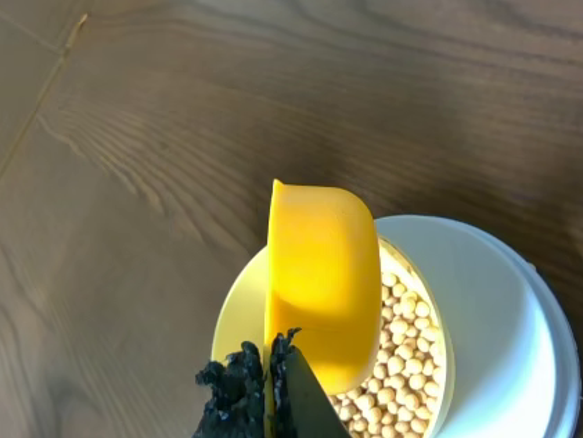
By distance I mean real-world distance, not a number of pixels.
direct distance the point at [299, 133]–the point at [517, 119]:
157 millimetres
d(the point at [61, 193], the point at [83, 144]):
74 millimetres
estimated 3D distance, the point at [572, 250] to the point at [576, 359]:
56 millimetres
more distant of the point at [83, 144] / the point at [571, 71]:
the point at [83, 144]
